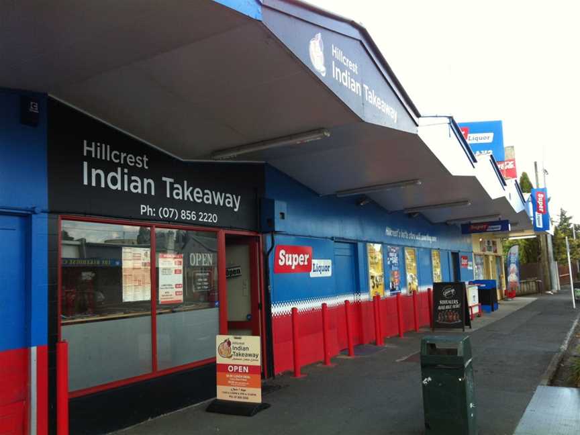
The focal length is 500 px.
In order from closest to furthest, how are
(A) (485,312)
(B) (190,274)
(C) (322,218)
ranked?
(B) (190,274) → (C) (322,218) → (A) (485,312)

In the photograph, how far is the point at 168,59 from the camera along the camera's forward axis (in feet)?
14.9

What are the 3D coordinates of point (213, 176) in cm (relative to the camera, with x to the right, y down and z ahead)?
(-117, -62, 761)

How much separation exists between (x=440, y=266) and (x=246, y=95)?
1401cm

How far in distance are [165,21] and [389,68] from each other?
13.5 feet

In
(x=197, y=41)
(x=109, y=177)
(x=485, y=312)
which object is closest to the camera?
(x=197, y=41)

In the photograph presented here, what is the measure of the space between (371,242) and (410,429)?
730cm

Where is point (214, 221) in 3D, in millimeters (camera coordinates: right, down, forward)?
(-1140, 56, 7500)

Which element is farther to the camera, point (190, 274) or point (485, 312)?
point (485, 312)

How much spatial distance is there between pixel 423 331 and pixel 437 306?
0.82 m

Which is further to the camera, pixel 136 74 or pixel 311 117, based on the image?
pixel 311 117

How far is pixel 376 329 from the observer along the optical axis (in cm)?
1133

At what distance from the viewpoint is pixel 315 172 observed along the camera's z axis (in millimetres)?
9188

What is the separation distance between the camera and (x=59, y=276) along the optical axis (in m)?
5.22

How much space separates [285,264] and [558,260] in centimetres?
4291

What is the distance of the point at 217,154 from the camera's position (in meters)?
7.15

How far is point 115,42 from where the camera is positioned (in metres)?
4.12

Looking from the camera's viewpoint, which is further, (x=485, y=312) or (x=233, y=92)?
(x=485, y=312)

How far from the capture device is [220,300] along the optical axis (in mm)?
7477

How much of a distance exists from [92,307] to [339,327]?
6081 mm

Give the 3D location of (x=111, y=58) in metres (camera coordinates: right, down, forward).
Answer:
(-1.58, -1.42, 4.41)

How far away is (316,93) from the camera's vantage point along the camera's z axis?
5426 mm

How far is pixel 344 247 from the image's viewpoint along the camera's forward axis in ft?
37.4
